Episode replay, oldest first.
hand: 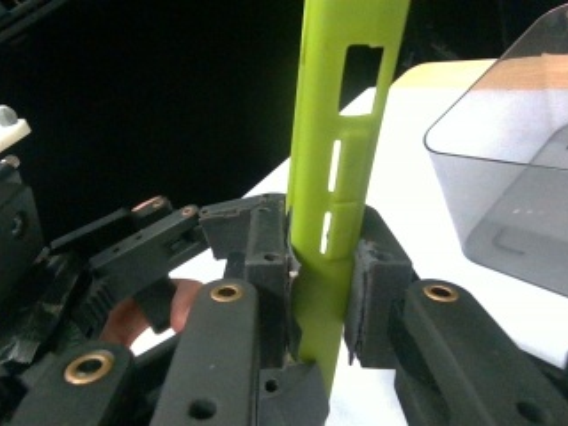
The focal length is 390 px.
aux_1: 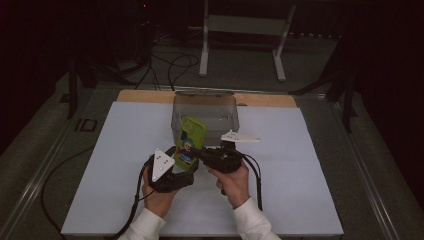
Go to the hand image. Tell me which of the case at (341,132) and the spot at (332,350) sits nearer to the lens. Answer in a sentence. When the case at (341,132) and the spot at (332,350) are compared by distance to the camera, the closer is the case at (341,132).
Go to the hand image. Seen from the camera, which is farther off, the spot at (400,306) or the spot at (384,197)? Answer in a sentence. When the spot at (400,306) and the spot at (384,197) are compared by camera distance, the farther is the spot at (384,197).
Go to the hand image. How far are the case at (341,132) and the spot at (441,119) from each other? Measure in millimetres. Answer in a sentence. The distance of the case at (341,132) from the spot at (441,119) is about 184 millimetres.
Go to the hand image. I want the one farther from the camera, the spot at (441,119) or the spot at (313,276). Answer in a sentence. Between the spot at (441,119) and the spot at (313,276), the one lying at greater depth is the spot at (441,119).
